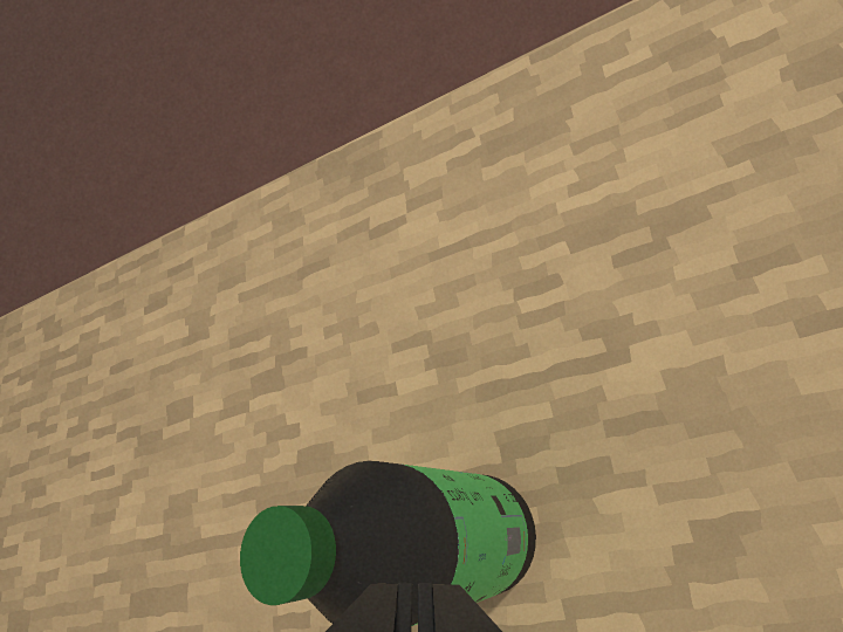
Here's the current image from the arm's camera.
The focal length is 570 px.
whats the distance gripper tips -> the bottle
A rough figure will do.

About 0.11 meters straight-line.

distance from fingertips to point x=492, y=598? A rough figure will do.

Estimated at 0.25 meters.

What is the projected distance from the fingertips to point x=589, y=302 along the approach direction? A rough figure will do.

0.25 meters forward.

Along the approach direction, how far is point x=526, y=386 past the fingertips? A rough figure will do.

That'd be 0.25 meters.

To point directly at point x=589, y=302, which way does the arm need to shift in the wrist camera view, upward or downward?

I'd say up.

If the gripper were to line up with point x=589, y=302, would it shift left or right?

The answer is right.

